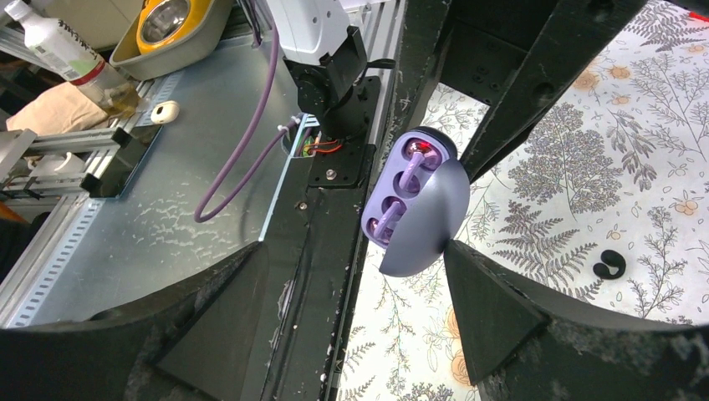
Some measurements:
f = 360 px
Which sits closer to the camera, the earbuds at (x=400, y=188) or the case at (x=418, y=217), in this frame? The case sits closer.
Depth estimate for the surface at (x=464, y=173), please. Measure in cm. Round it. The camera is 15 cm from the surface at (x=464, y=173).
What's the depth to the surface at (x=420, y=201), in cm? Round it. 14 cm.
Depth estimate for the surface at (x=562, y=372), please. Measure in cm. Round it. Roughly 6 cm.
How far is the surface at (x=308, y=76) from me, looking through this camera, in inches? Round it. Around 16 in.
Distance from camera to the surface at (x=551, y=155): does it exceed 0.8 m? No.
